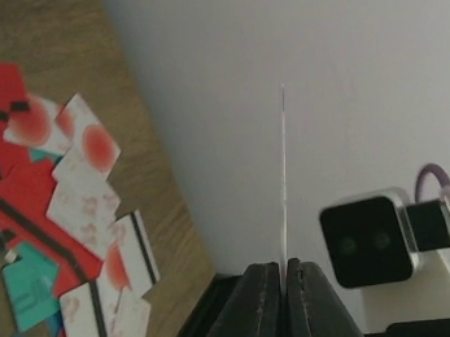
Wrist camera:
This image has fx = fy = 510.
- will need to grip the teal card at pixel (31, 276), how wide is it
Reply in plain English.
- In reality, the teal card at pixel (31, 276) is 4.2 cm wide.
